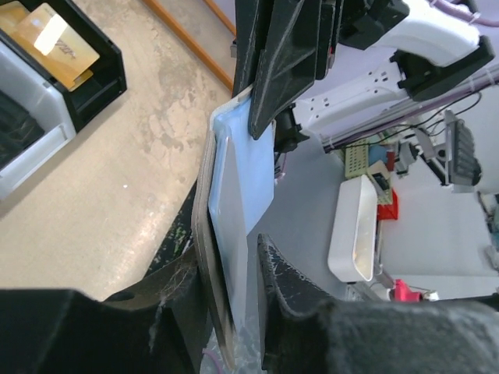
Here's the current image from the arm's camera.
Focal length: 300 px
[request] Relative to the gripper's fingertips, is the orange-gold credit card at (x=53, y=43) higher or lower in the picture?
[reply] In the picture, the orange-gold credit card at (x=53, y=43) appears higher than the gripper's fingertips.
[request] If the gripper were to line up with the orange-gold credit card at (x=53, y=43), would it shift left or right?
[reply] Left for the orange-gold credit card at (x=53, y=43).
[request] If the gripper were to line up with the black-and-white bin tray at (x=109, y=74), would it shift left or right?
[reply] Left for the black-and-white bin tray at (x=109, y=74).
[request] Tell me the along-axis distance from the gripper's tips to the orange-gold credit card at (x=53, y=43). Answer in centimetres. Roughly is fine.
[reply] About 34 cm along the axis.
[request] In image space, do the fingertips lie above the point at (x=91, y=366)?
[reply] Yes.
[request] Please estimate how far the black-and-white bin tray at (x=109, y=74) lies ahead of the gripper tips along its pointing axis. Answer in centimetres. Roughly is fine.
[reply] 35 cm in the pointing direction.
